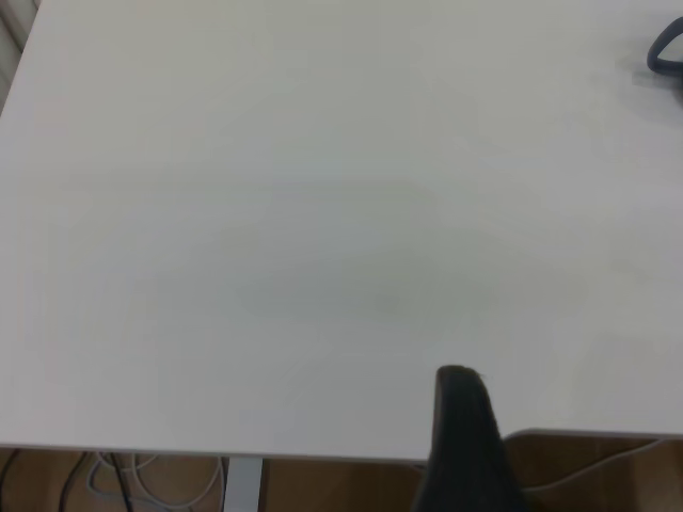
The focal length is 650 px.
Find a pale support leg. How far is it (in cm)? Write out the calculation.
Pixel: (242, 486)
Edge pixels: (228, 483), (260, 486)
Apparent size = √((260 - 228)² + (486 - 483)²) = 32 px
True size ≈ 6.0 cm
Distance from the camera = focal length · true size / apparent size = 650 · 6.0 / 32 = 121.9 cm
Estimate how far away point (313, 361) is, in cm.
47.6
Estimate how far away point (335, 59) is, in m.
0.602
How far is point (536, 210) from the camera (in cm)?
52.9
